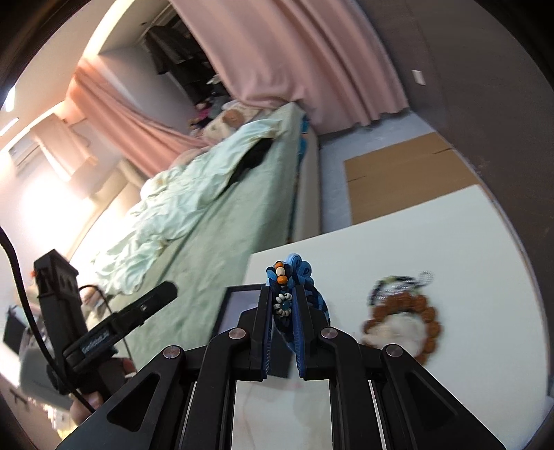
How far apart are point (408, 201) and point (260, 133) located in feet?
2.283

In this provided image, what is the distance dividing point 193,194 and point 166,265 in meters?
0.325

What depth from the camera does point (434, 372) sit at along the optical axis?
13.8 cm

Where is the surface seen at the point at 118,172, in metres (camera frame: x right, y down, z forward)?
(-1.853, -0.762, 1.849)

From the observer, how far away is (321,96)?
1.251 m

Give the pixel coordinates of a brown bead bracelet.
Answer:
(428, 316)

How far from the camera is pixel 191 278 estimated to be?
51.4 cm

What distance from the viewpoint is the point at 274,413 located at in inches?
7.83

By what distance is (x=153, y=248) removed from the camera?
32.60 inches

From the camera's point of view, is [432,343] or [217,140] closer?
[432,343]

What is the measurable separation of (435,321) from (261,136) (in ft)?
2.691

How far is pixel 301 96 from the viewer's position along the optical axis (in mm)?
1286

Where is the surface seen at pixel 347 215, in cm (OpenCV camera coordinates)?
(32.0, -11.2, 98.4)

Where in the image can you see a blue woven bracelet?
(296,267)

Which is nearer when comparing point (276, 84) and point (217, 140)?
point (276, 84)

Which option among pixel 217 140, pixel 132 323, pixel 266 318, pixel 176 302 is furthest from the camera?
pixel 217 140

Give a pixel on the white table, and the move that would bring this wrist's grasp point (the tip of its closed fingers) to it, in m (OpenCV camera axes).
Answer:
[449, 224], offset (0.227, -0.055, 0.091)

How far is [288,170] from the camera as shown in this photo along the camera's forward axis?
0.768 m

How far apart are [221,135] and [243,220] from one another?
4.872ft

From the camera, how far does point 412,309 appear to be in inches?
7.18
